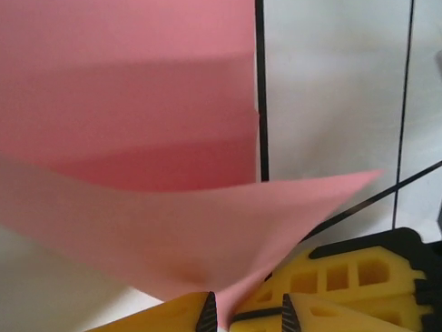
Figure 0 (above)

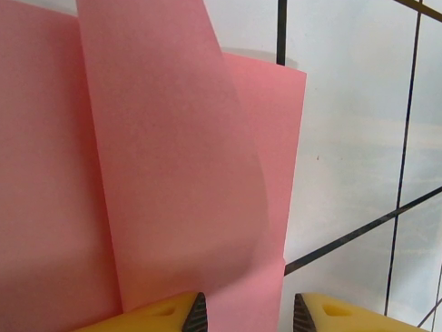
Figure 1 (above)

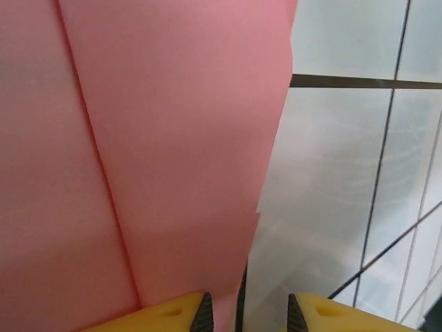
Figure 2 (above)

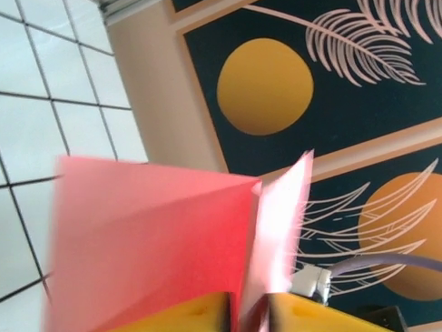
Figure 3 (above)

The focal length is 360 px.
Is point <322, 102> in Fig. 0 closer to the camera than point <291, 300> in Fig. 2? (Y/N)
N.

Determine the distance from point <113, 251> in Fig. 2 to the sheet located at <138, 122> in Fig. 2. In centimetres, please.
Approximately 2.7 cm.

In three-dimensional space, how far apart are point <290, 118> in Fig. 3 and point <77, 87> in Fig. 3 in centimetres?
Approximately 36.3 cm.

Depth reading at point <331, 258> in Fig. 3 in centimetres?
Approximately 66.3 cm.

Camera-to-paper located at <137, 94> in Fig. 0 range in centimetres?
Approximately 9.2 cm.

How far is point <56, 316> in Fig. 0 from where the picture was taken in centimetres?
Approximately 9.0 cm.

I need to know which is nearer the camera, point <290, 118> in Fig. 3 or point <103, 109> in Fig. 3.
Point <103, 109> in Fig. 3.

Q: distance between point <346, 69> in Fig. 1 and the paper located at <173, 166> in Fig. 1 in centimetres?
Approximately 8.2 cm.

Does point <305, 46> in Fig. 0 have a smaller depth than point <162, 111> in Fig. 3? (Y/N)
Y.

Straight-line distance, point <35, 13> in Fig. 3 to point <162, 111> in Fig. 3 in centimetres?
Approximately 28.4 cm.

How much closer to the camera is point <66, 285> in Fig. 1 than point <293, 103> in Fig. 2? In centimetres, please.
3.6 cm.

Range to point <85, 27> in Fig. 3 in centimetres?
Approximately 60.1 cm.

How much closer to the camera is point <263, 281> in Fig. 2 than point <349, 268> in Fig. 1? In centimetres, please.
3.5 cm.

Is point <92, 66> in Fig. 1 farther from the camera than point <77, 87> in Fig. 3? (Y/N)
N.

